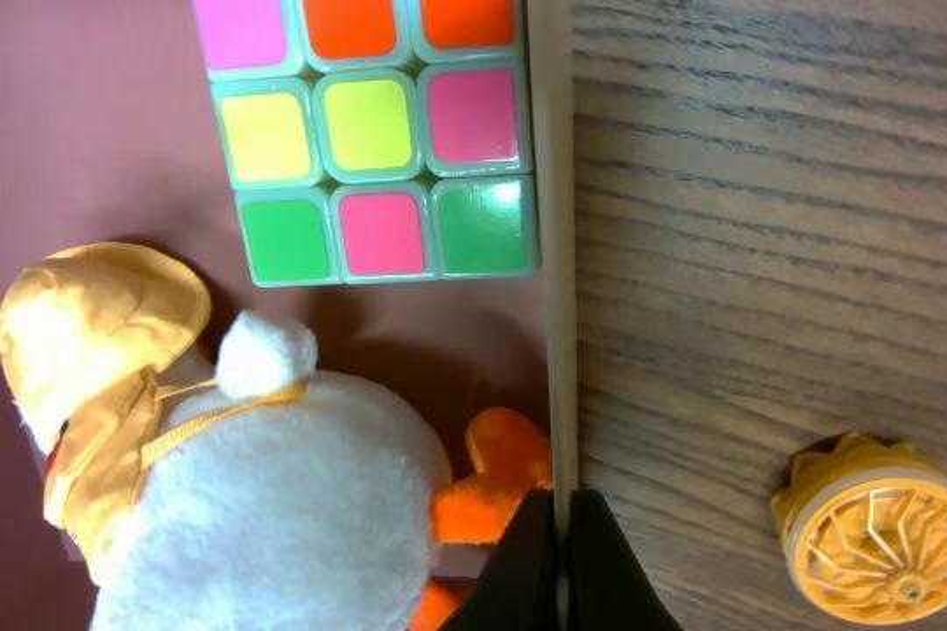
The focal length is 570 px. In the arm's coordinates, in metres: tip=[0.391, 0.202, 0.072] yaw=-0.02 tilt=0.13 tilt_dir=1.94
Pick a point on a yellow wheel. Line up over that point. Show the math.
Yellow wheel: pixel (882, 533)
Going straight down, the gripper lands at: (570, 354)
Gap right in the picture ≈ 0.086 m
Gap up in the picture ≈ -0.040 m
Picture right, in the arm's axes = (cos(yaw), sin(yaw)) = (cos(-0.02), sin(-0.02)) = (1.000, -0.020)
Picture up, in the arm's axes = (-sin(yaw), cos(yaw)) = (0.020, 1.000)
Move = gap right * picture right + gap up * picture up = 0.086 * (1.000, -0.020) + (-0.040) * (0.020, 1.000) = (0.085, -0.042) m
New position = tip + move = (0.391, 0.202) + (0.085, -0.042) = (0.476, 0.160) m
Distance to move = sqrt(0.085^2 + (-0.042)^2) = 0.095 m
Lined up already (within 0.02 m)? 0.095 >= 0.02, so no
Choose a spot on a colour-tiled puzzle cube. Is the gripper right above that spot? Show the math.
Colour-tiled puzzle cube: pixel (372, 95)
Going straight down, the gripper lands at: (570, 354)
Gap right in the picture ≈ -0.035 m
Gap up in the picture ≈ 0.067 m
Picture right, in the arm's axes = (cos(yaw), sin(yaw)) = (cos(-0.02), sin(-0.02)) = (1.000, -0.020)
Picture up, in the arm's axes = (-sin(yaw), cos(yaw)) = (0.020, 1.000)
Move = gap right * picture right + gap up * picture up = -0.035 * (1.000, -0.020) + 0.067 * (0.020, 1.000) = (-0.034, 0.068) m
New position = tip + move = (0.391, 0.202) + (-0.034, 0.068) = (0.357, 0.270) m
Distance to move = sqrt((-0.034)^2 + 0.068^2) = 0.076 m
Lined up (within 0.02 m)? 0.076 >= 0.02, so no
